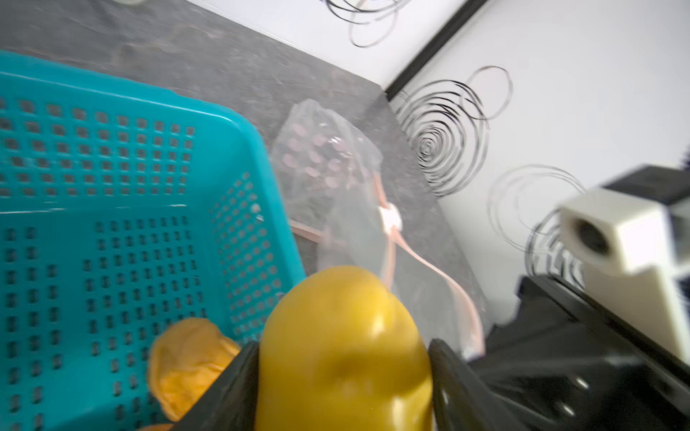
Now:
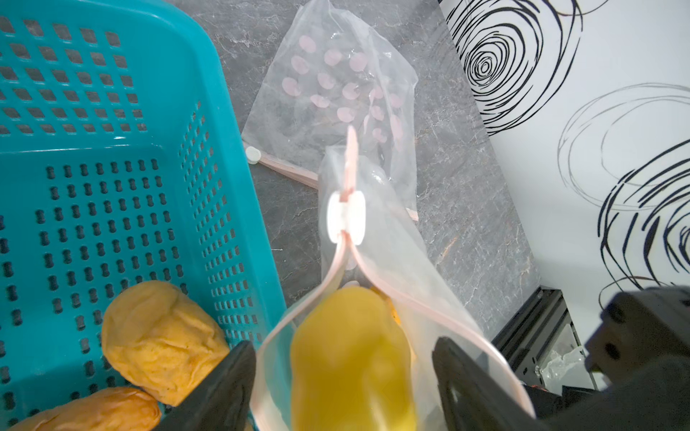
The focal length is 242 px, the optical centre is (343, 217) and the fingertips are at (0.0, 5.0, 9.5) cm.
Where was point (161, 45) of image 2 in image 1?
[223, 135]
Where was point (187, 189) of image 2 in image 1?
[217, 241]
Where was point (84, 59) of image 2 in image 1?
[164, 143]
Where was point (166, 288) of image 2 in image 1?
[209, 321]
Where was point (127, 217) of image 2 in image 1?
[161, 265]
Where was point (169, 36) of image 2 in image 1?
[231, 130]
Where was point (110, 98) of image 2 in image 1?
[168, 169]
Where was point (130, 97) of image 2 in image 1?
[183, 168]
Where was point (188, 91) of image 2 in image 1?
[234, 165]
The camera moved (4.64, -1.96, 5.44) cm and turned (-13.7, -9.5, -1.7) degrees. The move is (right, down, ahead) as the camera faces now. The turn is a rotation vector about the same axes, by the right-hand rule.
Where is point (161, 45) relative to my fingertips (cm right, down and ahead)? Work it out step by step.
Match in image 1: (223, 135)
Lens distortion: small
Corrected for the turn = (223, 135) rotated by (13.7, 9.5, 1.7) degrees = (262, 69)
Parallax in x = 262 − 161 = 101 px
Pixels from centre = 262 − 343 = -81 px
Depth = (focal length × move right − pixels from centre × move ahead) ÷ parallax = (242 × 4.64 − (-81) × 5.44) ÷ 101 = (1122.88 − (-440.64)) ÷ 101 = 1563.52 ÷ 101 = 15.5 cm
Right of the camera ≈ -11.7 cm
Down from the camera ≈ -10.4 cm
Offset = (right, down, depth) − fingertips = (-11.7, -10.4, 15.5) − (0.0, 5.0, 9.5) = (-11.7, -15.4, 6.0) cm
Would closing now pinch that exact spot? no
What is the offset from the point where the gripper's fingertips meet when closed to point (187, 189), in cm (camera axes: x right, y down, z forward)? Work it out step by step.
Match in image 1: (217, 241)
Lens distortion: small
Corrected for the turn = (217, 241) rotated by (13.7, 9.5, 1.7) degrees = (264, 180)
Parallax in x = 264 − 187 = 77 px
Pixels from centre = 264 − 343 = -79 px
Depth = (focal length × move right − pixels from centre × move ahead) ÷ parallax = (242 × 4.64 − (-79) × 5.44) ÷ 77 = (1122.88 − (-429.76)) ÷ 77 = 1552.64 ÷ 77 = 20.2 cm
Right of the camera ≈ -13.0 cm
Down from the camera ≈ -2.1 cm
Offset = (right, down, depth) − fingertips = (-13.0, -2.1, 20.2) − (0.0, 5.0, 9.5) = (-13.0, -7.1, 10.7) cm
Would closing now pinch that exact spot? no
